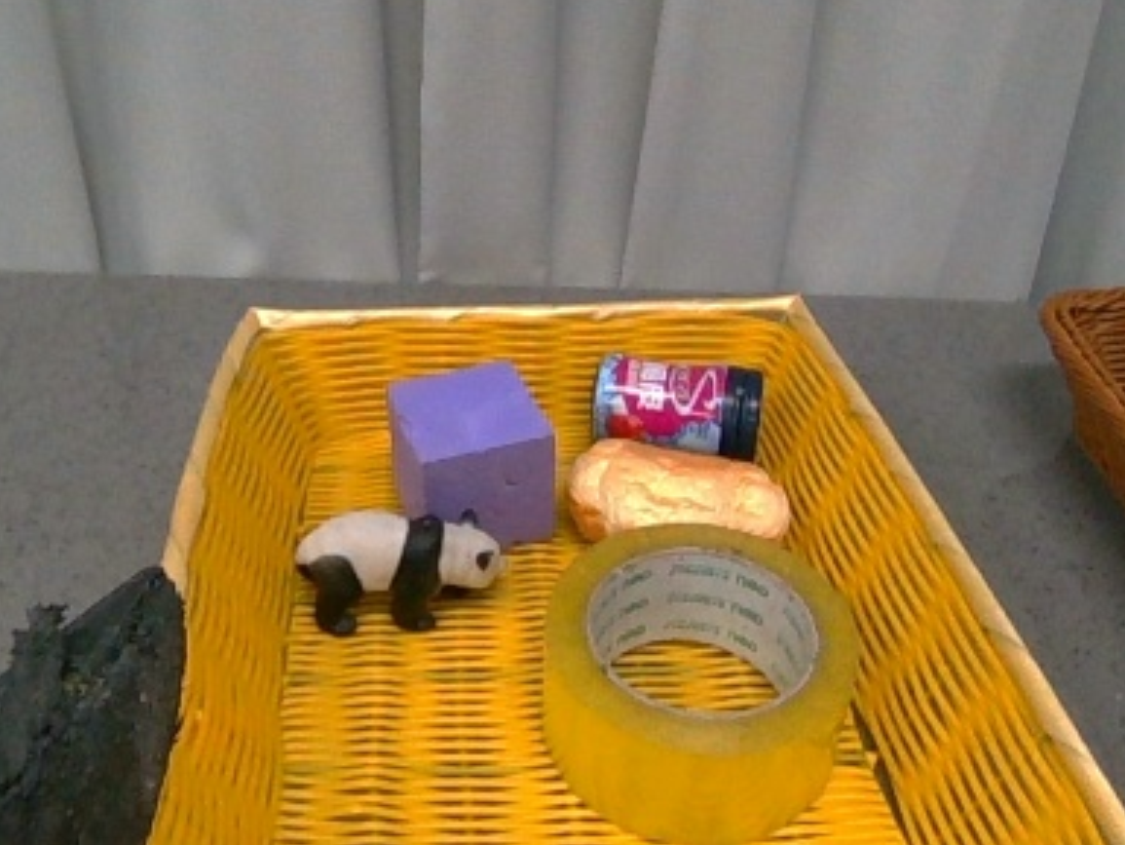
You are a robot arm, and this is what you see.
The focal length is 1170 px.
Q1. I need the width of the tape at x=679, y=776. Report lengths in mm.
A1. 98 mm

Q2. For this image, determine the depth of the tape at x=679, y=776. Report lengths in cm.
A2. 37.1 cm

